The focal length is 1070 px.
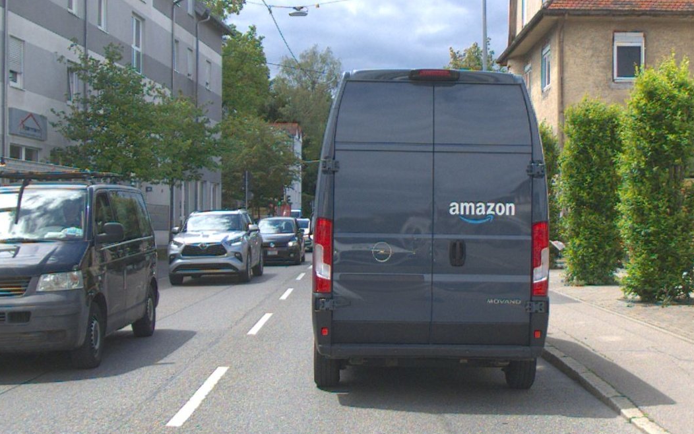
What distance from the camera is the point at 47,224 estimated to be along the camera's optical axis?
12.9m

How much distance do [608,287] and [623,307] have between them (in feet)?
15.5

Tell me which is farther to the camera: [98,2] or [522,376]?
[98,2]

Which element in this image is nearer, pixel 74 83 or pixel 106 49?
pixel 74 83

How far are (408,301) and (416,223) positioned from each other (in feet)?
2.01

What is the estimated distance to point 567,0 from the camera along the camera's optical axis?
35.6 meters

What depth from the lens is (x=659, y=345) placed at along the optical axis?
38.9 ft

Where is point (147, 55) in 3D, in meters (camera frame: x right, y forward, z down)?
(-8.03, 43.34, -6.19)

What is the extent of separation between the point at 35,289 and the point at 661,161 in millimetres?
10436

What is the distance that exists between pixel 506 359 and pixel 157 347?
5.61m

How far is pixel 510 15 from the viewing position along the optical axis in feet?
147

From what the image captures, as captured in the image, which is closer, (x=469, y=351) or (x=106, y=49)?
(x=469, y=351)

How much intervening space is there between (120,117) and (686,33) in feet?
62.3

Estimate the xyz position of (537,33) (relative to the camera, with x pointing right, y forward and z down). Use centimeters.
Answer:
(687, 3810, -628)

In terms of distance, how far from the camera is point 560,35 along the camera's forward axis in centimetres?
3591

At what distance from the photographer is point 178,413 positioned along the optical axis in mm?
8386

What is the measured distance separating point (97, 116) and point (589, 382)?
25.8 metres

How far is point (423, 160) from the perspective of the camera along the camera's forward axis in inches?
343

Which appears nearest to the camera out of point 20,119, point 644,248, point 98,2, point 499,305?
point 499,305

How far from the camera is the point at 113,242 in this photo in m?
11.7

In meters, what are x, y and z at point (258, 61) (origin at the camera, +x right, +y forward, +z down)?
(-6.64, 80.40, -11.13)

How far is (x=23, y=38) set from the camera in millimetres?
31196

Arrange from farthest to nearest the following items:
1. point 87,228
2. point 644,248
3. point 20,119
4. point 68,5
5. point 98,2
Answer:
point 98,2, point 68,5, point 20,119, point 644,248, point 87,228
